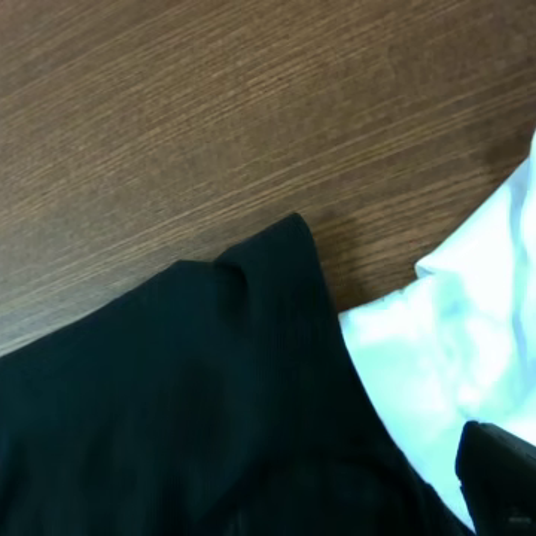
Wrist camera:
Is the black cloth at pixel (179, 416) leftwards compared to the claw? Yes.
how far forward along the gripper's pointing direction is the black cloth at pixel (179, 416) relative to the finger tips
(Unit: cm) 7.0 cm forward.
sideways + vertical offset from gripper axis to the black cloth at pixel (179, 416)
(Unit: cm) 2.2 cm left, then 5.6 cm down.
